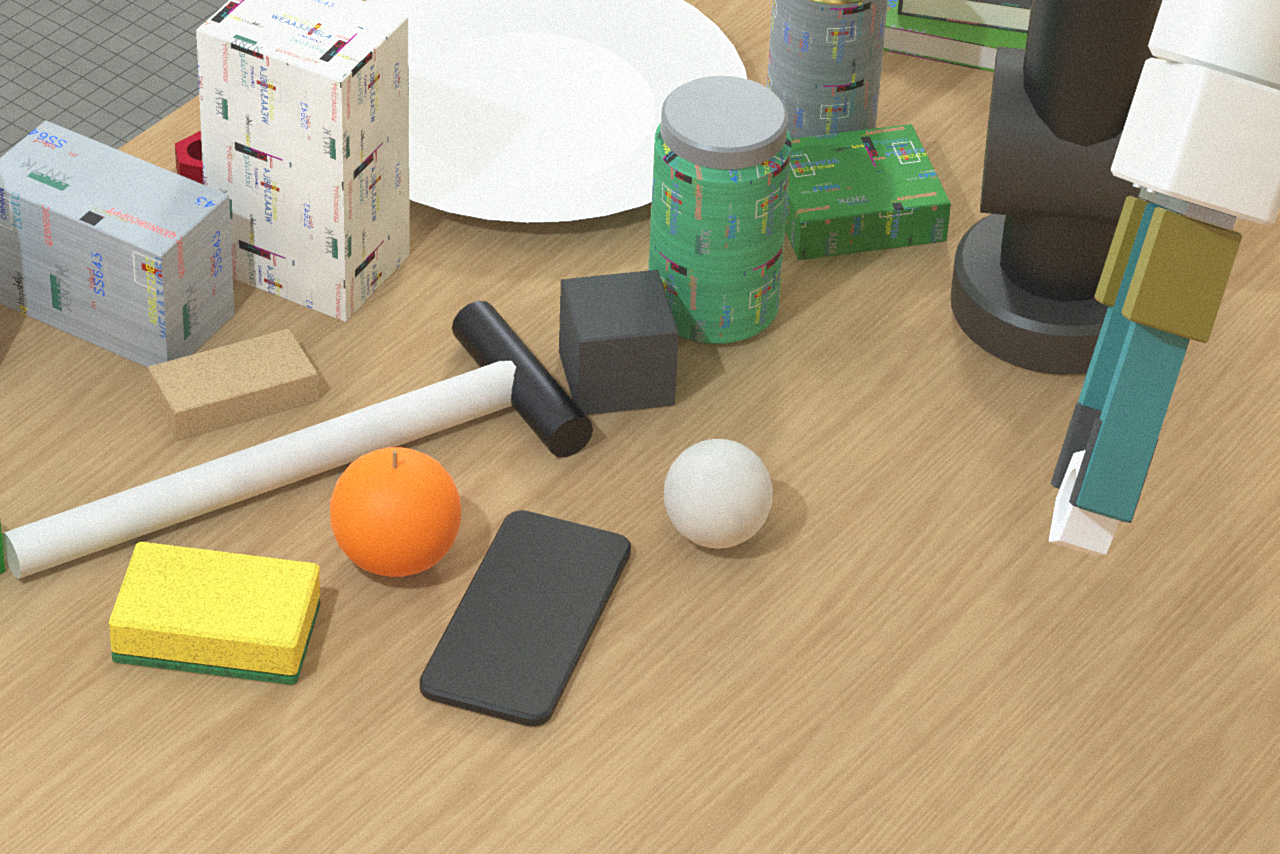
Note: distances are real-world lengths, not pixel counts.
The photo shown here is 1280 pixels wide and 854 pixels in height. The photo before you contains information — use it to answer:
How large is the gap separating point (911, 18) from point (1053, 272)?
0.29m

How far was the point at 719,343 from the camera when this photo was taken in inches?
84.76

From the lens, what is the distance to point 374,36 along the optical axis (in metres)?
2.08

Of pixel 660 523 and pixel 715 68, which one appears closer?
pixel 660 523

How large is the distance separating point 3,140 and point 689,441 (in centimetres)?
183.7

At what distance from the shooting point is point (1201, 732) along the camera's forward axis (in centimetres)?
194.6

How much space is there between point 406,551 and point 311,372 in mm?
165

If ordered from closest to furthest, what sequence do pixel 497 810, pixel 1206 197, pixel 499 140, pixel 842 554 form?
pixel 1206 197
pixel 497 810
pixel 842 554
pixel 499 140

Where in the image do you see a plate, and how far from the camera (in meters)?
(546, 100), 2.315 meters

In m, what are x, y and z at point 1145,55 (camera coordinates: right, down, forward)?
(0.264, -0.194, 2.031)

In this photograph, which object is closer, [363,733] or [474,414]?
[363,733]

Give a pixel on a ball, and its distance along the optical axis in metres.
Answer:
(718,493), 1.996 metres

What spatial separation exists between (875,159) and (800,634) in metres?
0.37

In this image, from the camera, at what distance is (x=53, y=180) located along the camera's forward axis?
6.920 ft

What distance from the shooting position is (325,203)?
211.2 cm

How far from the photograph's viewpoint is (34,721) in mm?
1923

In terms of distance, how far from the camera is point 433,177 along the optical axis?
88.38 inches

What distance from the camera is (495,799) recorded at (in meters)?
1.90

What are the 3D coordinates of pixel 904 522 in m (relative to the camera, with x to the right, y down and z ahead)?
(0.140, 0.050, 2.054)
